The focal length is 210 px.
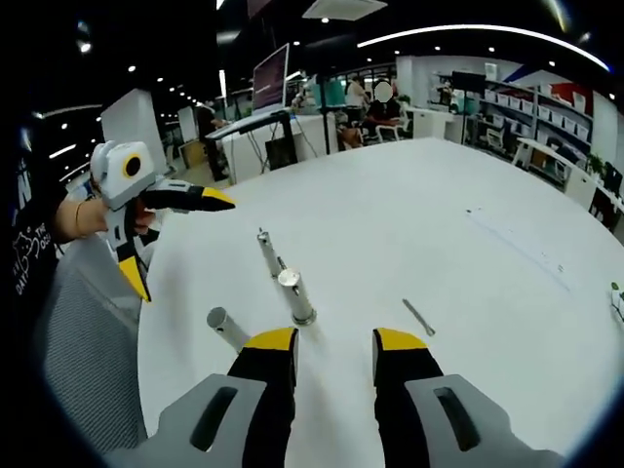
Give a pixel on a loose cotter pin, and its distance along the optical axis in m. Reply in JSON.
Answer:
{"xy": [418, 317], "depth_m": 0.184}

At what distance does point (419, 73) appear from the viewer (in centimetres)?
365.6

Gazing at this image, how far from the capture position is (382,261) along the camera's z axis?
254mm

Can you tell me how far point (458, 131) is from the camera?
2773 mm

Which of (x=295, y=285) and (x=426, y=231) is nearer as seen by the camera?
(x=295, y=285)

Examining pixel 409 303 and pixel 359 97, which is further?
pixel 359 97

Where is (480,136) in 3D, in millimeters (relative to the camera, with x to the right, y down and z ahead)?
(3082, -2013, 2875)

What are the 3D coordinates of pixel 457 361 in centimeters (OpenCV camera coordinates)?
(12.3, 11.5, 13.7)

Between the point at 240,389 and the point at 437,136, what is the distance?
3710 mm

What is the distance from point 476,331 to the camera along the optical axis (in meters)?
0.15

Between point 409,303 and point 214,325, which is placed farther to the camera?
point 409,303

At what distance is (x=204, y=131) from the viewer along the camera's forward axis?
2.55m

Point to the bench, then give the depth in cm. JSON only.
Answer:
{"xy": [439, 224], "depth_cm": 29.9}

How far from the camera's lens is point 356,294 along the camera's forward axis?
219 millimetres

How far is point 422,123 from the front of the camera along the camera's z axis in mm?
2739

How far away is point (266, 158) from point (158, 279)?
6.314ft

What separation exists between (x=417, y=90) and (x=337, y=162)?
5.47 metres

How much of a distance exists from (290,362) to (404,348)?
50 mm

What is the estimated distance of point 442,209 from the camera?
1.099 ft
